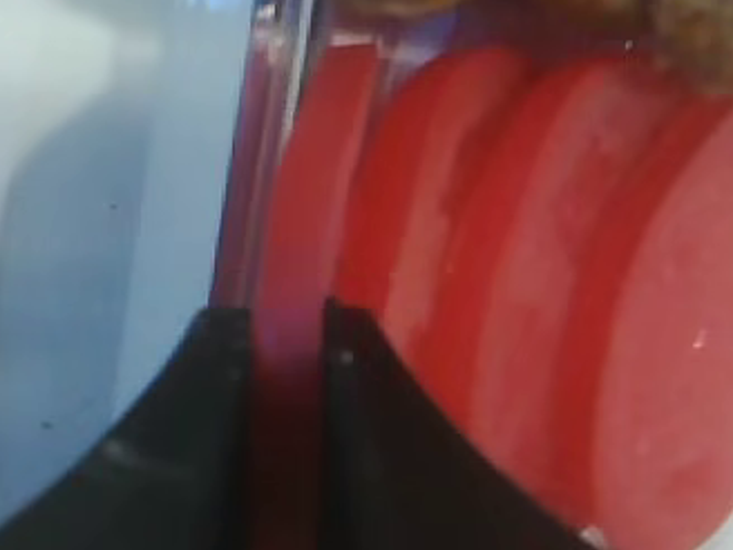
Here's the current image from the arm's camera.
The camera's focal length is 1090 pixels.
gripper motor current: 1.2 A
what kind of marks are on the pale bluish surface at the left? a few small dark specks
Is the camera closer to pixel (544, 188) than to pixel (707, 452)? Yes.
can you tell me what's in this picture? a close-up, blurry view of dark gripper fingers around the first of a row of red, round-edged slices, with a pale bluish surface on the left.
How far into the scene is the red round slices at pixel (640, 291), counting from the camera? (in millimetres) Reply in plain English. Relative to the camera, the red round slices at pixel (640, 291) sits at a depth of 159 mm.
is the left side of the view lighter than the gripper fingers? yes, it's lighter
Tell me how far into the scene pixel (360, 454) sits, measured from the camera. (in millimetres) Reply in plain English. Pixel (360, 454) appears at a camera distance of 88 mm.
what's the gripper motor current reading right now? the gripper motor current is 1.2 A.
